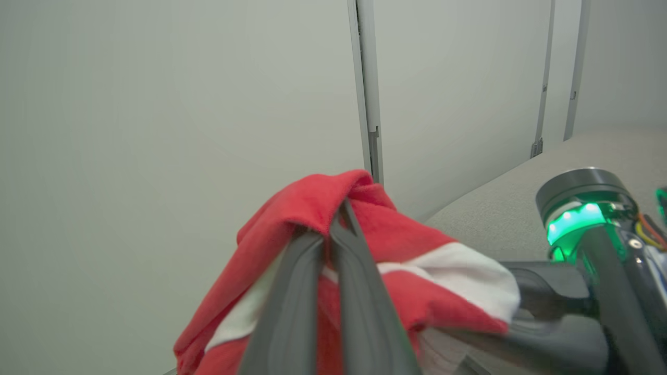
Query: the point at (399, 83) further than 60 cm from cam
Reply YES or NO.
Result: YES
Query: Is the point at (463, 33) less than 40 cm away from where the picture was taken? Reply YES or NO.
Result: NO
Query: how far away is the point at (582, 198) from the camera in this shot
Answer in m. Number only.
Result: 0.128
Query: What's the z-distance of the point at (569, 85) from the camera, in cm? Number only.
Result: 119.5
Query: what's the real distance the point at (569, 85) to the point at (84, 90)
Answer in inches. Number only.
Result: 70.1
